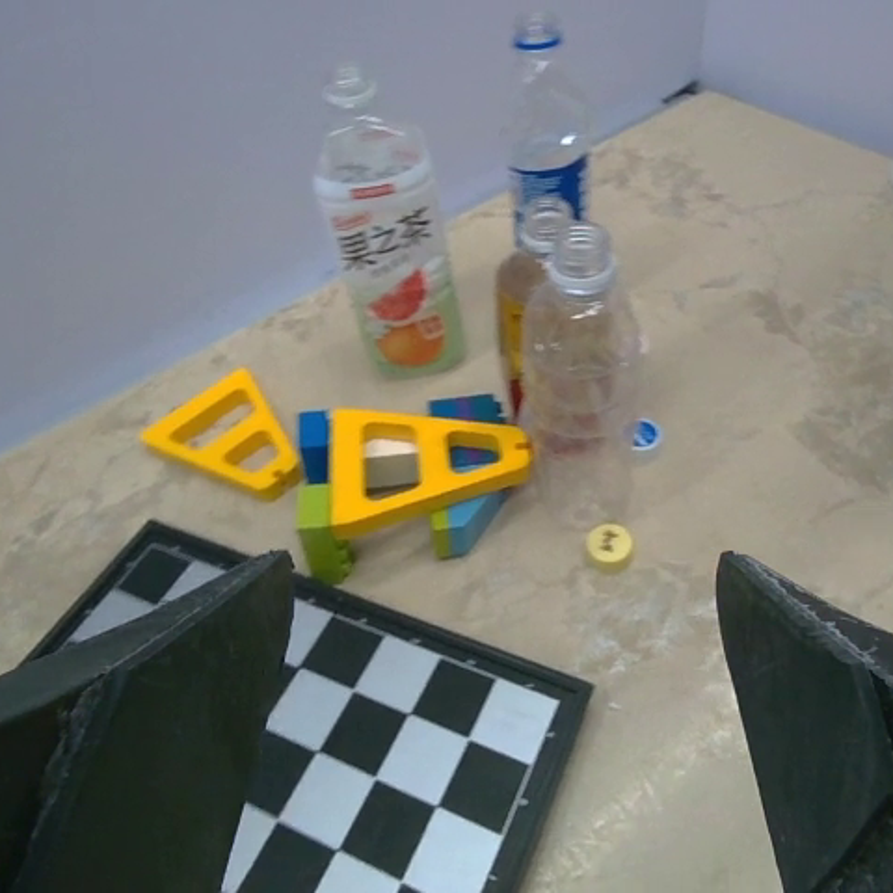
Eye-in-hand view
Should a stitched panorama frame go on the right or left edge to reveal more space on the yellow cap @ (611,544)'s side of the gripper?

right

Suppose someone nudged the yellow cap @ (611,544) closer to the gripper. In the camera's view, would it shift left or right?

left

